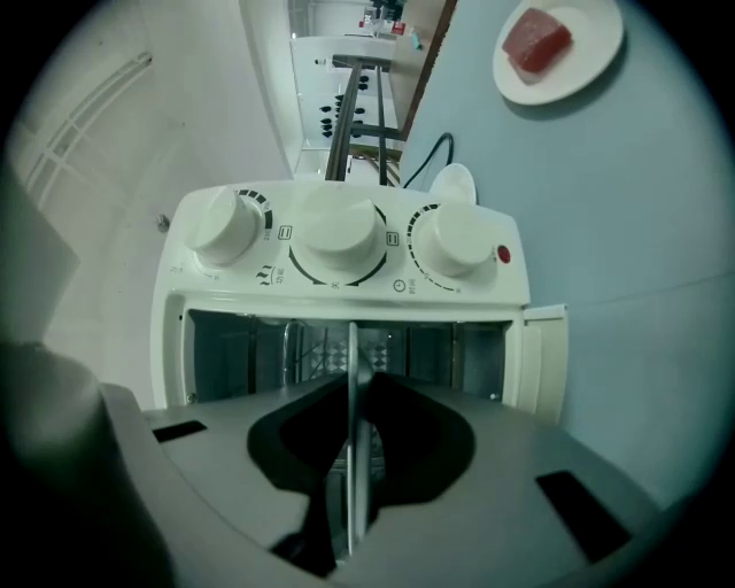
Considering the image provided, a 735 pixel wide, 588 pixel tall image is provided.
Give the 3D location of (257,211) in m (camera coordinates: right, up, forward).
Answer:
(-0.060, 0.043, 0.079)

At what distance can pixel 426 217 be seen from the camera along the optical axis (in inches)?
3.59

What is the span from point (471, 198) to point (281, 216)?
8.04 inches

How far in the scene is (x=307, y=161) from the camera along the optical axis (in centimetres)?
343.9

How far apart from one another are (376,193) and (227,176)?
3796 mm

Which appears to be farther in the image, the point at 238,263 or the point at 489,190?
the point at 489,190

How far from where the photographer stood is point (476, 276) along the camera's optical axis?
0.295 feet

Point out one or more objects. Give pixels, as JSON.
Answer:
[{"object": "tray", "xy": [350, 392]}]

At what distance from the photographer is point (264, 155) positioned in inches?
80.84

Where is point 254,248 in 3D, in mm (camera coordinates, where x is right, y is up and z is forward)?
(-58, 22, 77)

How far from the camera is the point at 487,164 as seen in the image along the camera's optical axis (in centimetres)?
14.9

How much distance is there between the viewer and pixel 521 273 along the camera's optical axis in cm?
9.6

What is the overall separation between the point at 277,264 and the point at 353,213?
0.142 ft

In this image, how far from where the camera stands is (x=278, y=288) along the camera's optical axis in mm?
76

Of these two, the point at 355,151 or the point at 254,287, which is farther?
the point at 355,151

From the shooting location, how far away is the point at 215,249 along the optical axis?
65 mm

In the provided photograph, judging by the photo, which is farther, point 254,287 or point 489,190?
point 489,190

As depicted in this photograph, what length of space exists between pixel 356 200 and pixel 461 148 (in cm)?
24.3
